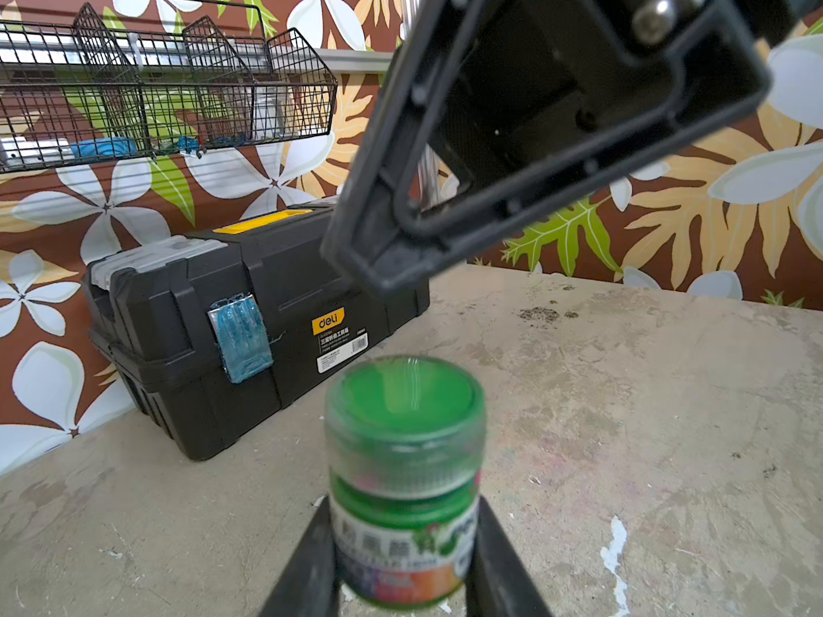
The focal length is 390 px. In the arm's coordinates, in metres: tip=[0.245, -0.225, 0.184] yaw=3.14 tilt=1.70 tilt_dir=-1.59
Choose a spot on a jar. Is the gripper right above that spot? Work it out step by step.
Jar: pixel (404, 438)
Going straight down, the gripper lands at: (408, 518)
Gap right in the image ≈ 0.005 m
Gap up in the image ≈ -0.019 m, after correcting for the viewing angle (in raw pixels, the point is above the landing spot)
Image right, in the arm's axes = (cos(yaw), sin(yaw)) = (cos(3.14), sin(3.14)) = (-1.000, 0.002)
Image up, in the arm's axes = (-sin(yaw), cos(yaw)) = (-0.002, -1.000)
Move = gap right × image right + gap up × image up = 0.005 × (-1.000, 0.002) + (-0.019) × (-0.002, -1.000) = (-0.005, 0.019) m
Goal = tip + move = (0.245, -0.225) + (-0.005, 0.019) = (0.240, -0.206) m
Length of the move = √((-0.005)² + 0.019²) = 0.01965 m
Lined up (within 0.02 m)? 0.01965 < 0.02, so yes
